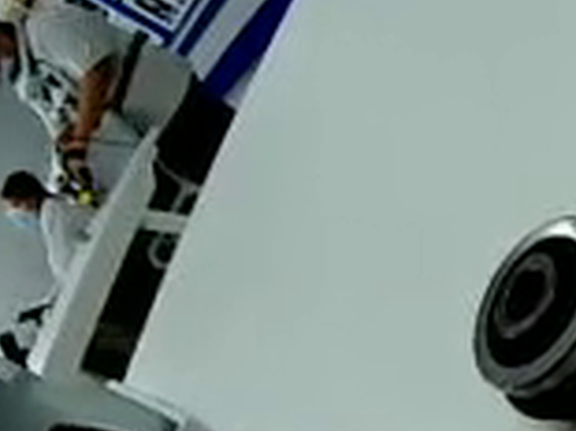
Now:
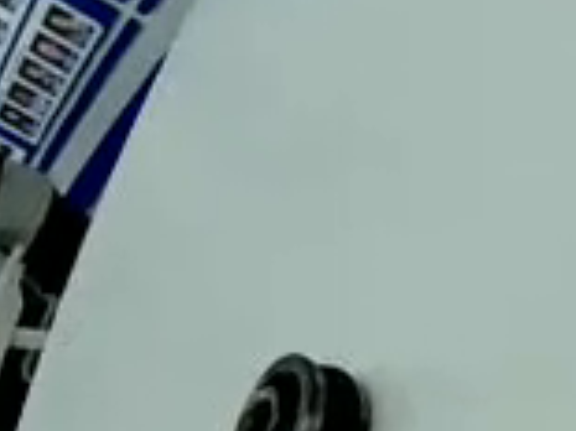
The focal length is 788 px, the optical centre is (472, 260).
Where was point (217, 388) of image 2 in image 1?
[425, 264]
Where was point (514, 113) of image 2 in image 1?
out of view
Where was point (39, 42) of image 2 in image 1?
out of view
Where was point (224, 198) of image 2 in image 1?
[423, 62]
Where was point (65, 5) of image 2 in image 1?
out of view
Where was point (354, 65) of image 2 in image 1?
out of view
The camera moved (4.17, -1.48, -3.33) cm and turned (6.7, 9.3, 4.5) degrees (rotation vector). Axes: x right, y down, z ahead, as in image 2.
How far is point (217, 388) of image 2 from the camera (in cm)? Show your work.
Match in image 1: (425, 264)
Lens distortion: too large to triangulate
Estimated depth: about 29.1 cm
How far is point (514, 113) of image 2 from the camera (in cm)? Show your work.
Match in image 1: out of view, so can't triangulate
Estimated depth: about 21.8 cm
